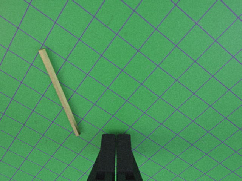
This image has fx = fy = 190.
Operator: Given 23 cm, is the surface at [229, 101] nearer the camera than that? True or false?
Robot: True.
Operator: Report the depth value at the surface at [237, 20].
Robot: Around 8.4 cm.
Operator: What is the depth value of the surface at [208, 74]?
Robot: Around 9.5 cm.
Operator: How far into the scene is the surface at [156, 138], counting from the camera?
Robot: Around 11.5 cm.
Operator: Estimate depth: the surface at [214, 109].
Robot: Around 10.5 cm.
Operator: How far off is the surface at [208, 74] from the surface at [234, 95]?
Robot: Around 2.0 cm.
